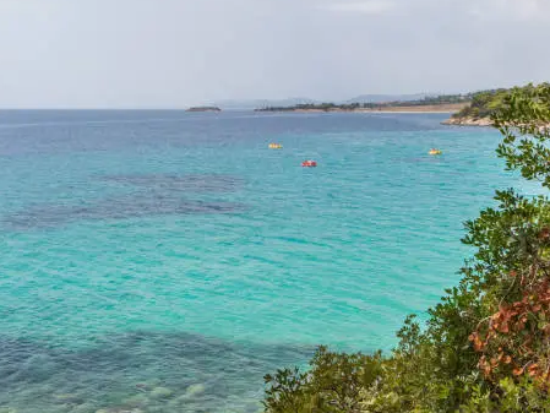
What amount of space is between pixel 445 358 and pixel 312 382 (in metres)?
1.75

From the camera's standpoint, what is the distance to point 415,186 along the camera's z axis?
5180cm

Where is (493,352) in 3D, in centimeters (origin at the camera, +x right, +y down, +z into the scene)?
(224, 150, 574)

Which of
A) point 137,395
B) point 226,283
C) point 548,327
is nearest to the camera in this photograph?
point 548,327

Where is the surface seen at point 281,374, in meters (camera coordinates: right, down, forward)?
(0.07, 1.96, 6.67)

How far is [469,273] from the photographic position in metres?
6.65

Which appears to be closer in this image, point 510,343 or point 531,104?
point 510,343

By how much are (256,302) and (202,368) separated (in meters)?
6.29

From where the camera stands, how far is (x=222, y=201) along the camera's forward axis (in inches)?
1803

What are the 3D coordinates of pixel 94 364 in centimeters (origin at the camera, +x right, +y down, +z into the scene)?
(-561, 494, 1826)

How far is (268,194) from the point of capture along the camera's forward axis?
1923 inches

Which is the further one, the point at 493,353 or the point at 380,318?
the point at 380,318

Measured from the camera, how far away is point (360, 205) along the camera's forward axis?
4376 centimetres

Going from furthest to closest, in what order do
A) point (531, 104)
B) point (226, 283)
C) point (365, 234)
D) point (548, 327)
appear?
point (365, 234) > point (226, 283) > point (531, 104) > point (548, 327)

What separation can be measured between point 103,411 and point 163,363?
10.6 ft

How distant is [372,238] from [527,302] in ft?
91.8

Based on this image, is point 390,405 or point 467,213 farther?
point 467,213

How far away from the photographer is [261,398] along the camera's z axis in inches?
606

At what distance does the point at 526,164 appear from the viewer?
701 cm

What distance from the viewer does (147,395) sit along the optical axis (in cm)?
1589

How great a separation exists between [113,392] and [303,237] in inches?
754

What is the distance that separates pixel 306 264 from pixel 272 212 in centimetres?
1283

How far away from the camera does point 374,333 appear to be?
65.2 ft
